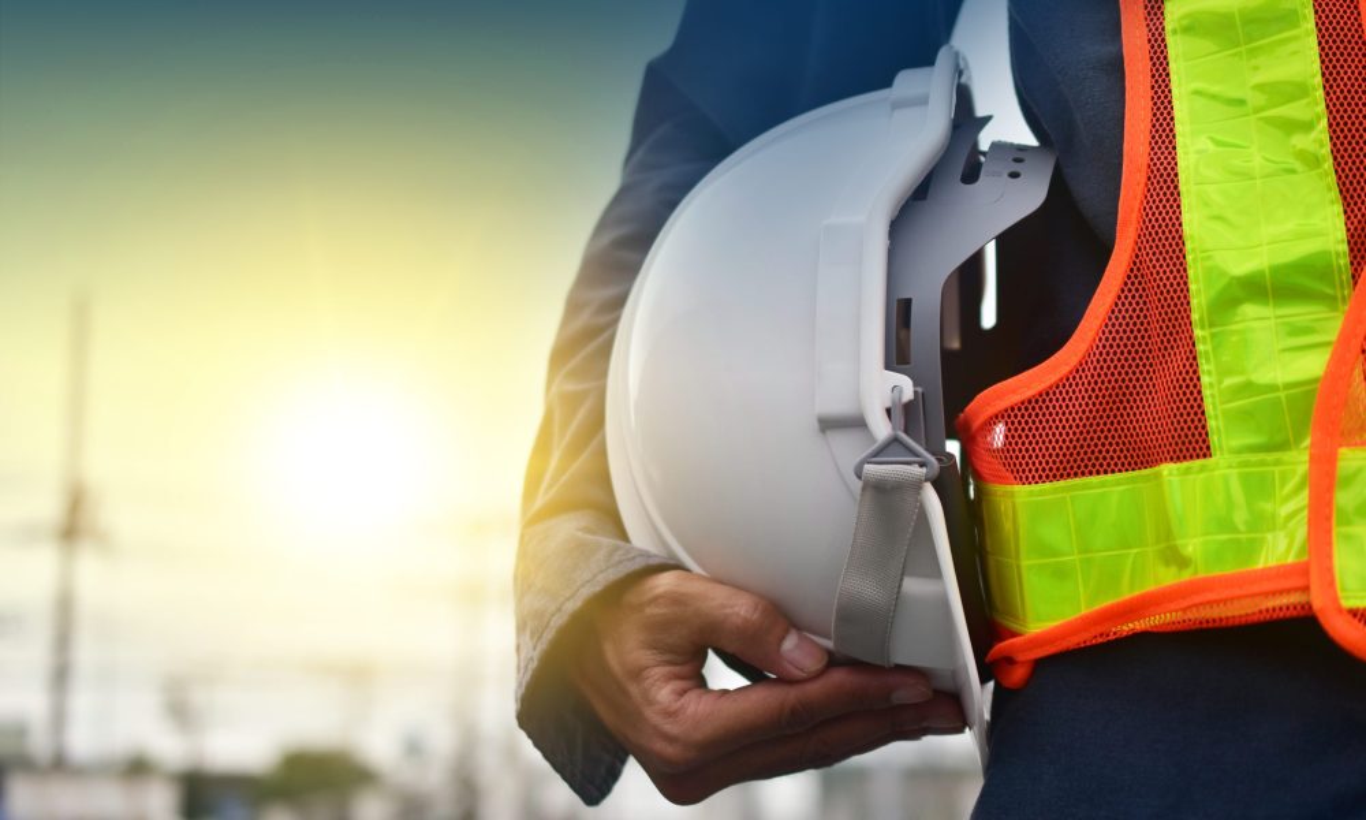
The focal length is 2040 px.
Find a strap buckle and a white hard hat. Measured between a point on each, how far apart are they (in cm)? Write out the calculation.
Strap buckle: at (898, 446), depth ~ 91.8 cm
White hard hat: at (820, 375), depth ~ 94.6 cm
Offset across the image ~ 4.6 cm
Depth offset = 94.6 - 91.8 = 2.8 cm
Distance = sqrt(offset across the image**2 + depth offset**2) = sqrt(4.6**2 + 2.8**2) = 5.4 cm
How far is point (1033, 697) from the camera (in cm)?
92.4
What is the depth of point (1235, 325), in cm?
86.0
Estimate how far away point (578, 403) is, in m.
1.171
